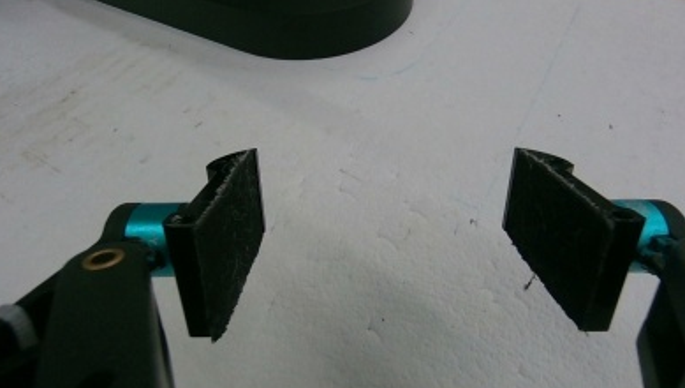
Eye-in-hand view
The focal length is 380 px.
Pixel <324, 254> — depth?
a. 0.247 meters
b. 0.393 meters
c. 0.156 meters
c

How far is pixel <178, 145> from where the picture was taken?
a. 0.197 meters
b. 0.298 meters
a

Depth to pixel <497, 327>, please.
a. 0.135 meters
b. 0.215 meters
c. 0.085 meters
d. 0.053 meters
a

Does pixel <361, 221> or pixel <467, 346> sit farther from the camera?
a. pixel <467, 346>
b. pixel <361, 221>
b

